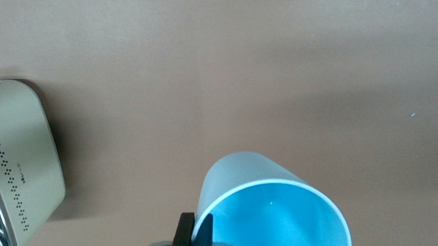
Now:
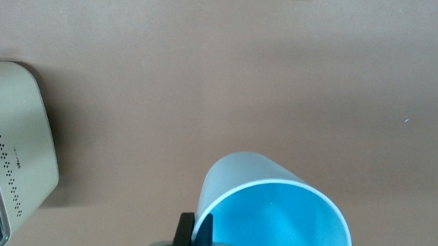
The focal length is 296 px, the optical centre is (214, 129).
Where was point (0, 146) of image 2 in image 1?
[4, 163]
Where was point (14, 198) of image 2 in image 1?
[20, 213]
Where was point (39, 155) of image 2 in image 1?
[44, 169]
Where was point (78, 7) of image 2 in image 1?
[75, 22]
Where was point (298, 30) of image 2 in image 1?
[294, 30]
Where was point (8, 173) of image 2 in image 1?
[13, 188]
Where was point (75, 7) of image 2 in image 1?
[72, 23]
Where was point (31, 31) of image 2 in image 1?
[31, 49]
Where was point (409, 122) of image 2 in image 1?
[416, 116]
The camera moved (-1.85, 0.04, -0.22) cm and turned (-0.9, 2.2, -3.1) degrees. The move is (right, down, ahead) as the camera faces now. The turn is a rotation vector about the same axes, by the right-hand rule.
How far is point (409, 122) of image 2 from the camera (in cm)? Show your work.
Same point in image 1: (416, 116)
Lens distortion: small
Corrected for the turn = (416, 116) rotated by (0.9, -2.2, 3.1) degrees = (400, 122)
Shift in x = 400 - 409 = -9 px, too small to triangulate
Estimated depth ≈ 55.8 cm
